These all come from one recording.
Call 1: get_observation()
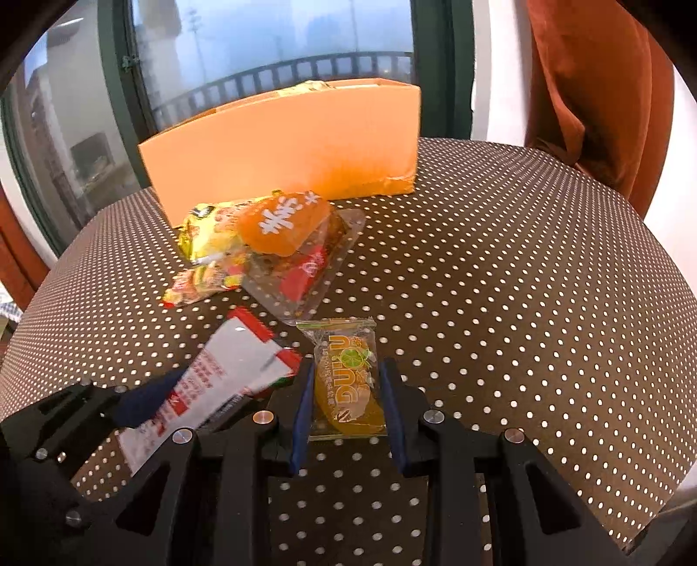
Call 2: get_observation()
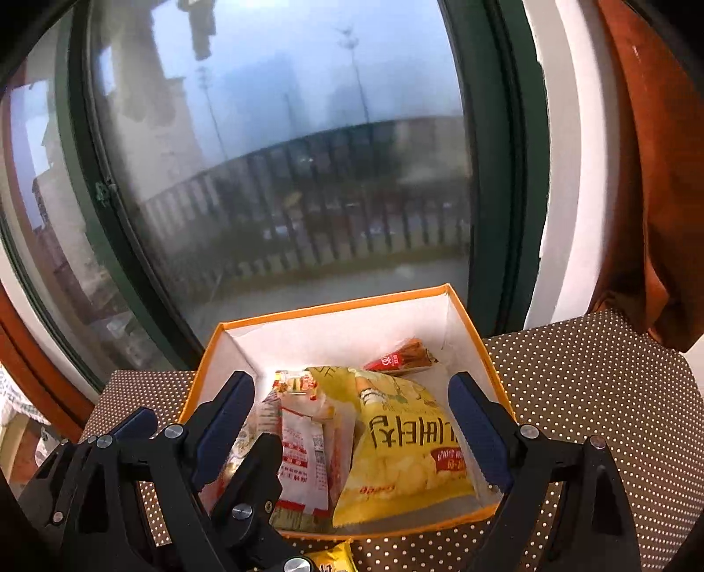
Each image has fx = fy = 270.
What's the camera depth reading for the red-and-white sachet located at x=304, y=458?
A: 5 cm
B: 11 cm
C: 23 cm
C
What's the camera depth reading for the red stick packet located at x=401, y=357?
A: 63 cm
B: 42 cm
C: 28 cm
C
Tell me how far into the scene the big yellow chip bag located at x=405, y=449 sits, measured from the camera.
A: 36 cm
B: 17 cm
B
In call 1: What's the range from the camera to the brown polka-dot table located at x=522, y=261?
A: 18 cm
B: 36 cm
A
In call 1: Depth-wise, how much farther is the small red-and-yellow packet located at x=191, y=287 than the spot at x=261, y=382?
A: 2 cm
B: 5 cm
B
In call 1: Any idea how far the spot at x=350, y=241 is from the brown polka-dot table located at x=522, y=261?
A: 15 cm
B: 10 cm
A
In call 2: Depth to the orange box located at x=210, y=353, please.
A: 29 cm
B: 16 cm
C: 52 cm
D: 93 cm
A
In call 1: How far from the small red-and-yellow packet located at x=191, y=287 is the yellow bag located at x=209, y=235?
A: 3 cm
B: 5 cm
B
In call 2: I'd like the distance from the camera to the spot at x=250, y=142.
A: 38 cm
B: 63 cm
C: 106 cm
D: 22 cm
A
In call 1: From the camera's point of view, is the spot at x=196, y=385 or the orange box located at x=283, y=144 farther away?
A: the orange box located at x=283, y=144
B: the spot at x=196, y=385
A
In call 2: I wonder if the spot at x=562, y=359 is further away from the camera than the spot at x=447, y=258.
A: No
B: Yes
A
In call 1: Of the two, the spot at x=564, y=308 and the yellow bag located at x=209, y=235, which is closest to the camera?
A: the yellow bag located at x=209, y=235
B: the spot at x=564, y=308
B
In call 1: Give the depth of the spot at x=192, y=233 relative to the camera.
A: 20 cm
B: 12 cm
A
